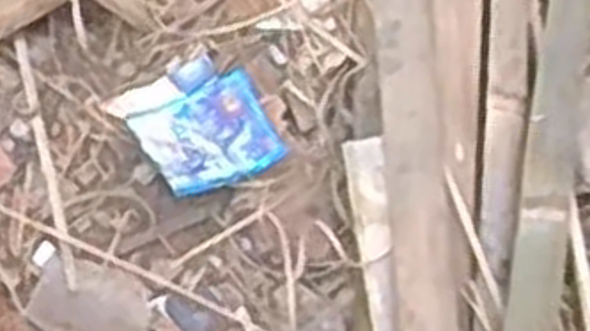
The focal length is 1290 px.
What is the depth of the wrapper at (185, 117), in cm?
71.8
